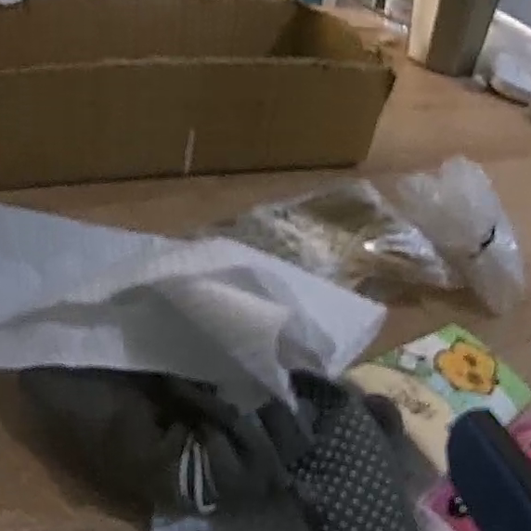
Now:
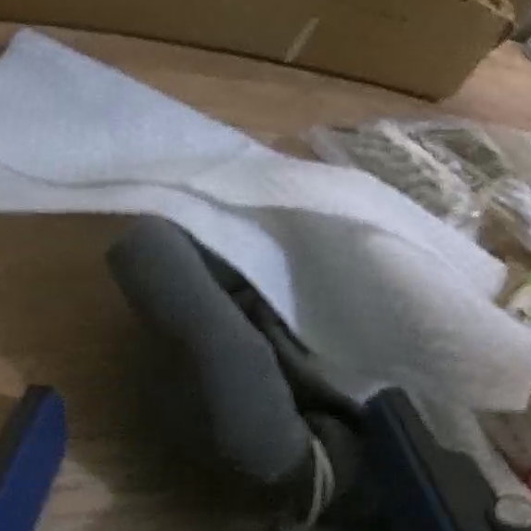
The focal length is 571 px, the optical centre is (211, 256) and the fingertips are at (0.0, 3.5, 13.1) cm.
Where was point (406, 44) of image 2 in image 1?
[295, 125]
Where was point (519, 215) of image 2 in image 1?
[408, 256]
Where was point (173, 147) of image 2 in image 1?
[87, 269]
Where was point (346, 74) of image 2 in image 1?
[247, 168]
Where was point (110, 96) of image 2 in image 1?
[38, 239]
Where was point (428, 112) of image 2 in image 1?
[333, 181]
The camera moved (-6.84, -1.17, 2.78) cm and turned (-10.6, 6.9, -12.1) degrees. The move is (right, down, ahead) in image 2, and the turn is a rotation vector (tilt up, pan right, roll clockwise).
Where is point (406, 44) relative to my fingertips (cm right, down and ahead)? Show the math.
Same point in image 1: (295, 125)
Lens distortion: too large to triangulate
Depth by eye ≈ 25.4 cm
Right of the camera ≈ 9.5 cm
Down from the camera ≈ -10.4 cm
Offset = (right, down, depth) - fingertips = (9.5, -10.4, 25.4) - (0.0, 3.5, 13.1) = (9.5, -13.9, 12.3) cm
Between the fingers? no
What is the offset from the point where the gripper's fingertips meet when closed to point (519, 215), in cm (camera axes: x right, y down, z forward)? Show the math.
Same point in image 1: (408, 256)
Lens distortion: too large to triangulate
Depth by eye ≈ 21.1 cm
Right of the camera ≈ 12.7 cm
Down from the camera ≈ -1.7 cm
Offset = (right, down, depth) - fingertips = (12.7, -1.7, 21.1) - (0.0, 3.5, 13.1) = (12.7, -5.2, 8.0) cm
Between the fingers? no
